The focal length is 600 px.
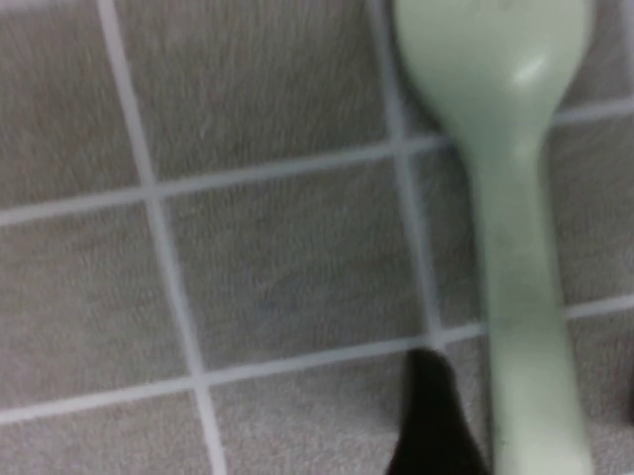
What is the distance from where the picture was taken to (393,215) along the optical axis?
126mm

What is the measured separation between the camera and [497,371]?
132 millimetres

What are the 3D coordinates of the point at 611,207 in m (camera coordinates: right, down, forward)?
(0.063, -0.008, 0.128)

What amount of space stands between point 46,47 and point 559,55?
10.0cm

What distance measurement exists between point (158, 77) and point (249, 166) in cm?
2.5

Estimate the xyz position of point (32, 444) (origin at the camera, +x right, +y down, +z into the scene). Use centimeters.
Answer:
(-6.1, 4.4, 13.2)

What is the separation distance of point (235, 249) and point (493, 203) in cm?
5.5

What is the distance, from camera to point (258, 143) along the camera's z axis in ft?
0.40

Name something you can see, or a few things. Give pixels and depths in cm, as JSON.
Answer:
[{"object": "mint-green spoon", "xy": [521, 296], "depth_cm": 12.9}]

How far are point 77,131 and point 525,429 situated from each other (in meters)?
0.12

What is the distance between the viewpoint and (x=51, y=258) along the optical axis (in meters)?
0.12

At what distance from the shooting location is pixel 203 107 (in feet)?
0.39

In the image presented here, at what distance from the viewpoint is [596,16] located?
12.2 centimetres

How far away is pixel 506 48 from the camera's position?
117 mm

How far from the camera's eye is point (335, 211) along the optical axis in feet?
0.41
